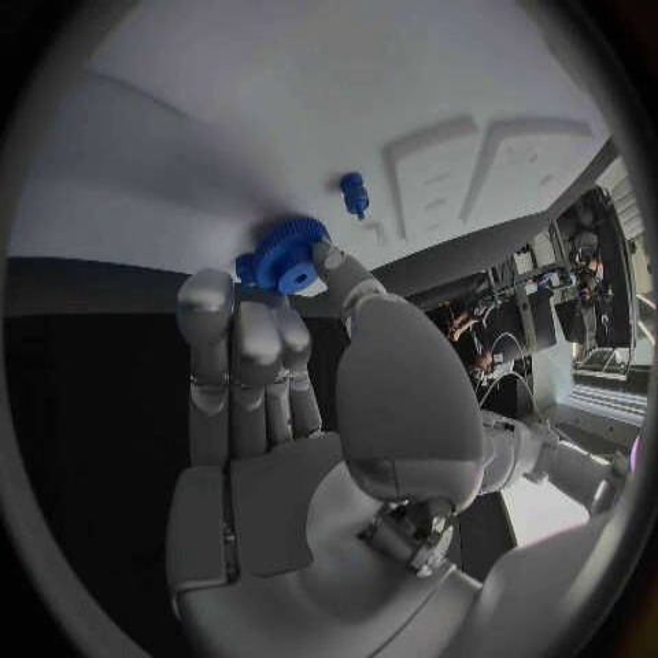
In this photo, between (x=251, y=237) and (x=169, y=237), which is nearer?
(x=169, y=237)

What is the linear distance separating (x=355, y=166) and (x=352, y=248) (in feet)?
0.310

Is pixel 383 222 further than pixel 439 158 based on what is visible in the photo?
Yes

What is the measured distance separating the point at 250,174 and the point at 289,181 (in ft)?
0.070

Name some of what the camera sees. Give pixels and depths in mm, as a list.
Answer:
- gear (284, 252): 121 mm
- small blue peg (357, 192): 89 mm

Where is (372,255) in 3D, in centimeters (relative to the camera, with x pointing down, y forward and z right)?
(-6.8, 20.4, 5.6)

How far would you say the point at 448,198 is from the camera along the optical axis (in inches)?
4.30

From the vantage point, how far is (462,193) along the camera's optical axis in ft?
0.344

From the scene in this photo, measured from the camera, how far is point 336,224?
5.24 inches

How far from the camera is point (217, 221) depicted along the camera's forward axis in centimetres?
9.4

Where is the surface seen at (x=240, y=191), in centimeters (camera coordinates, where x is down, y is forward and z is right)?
(-5.7, 8.1, -4.3)

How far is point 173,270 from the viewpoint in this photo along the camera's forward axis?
12.0cm

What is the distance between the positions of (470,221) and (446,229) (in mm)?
31

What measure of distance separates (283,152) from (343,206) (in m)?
0.056

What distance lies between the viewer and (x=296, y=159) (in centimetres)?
7.4

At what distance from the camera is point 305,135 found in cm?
6.2

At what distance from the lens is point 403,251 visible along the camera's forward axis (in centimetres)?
20.8

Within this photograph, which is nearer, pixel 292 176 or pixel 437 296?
pixel 292 176
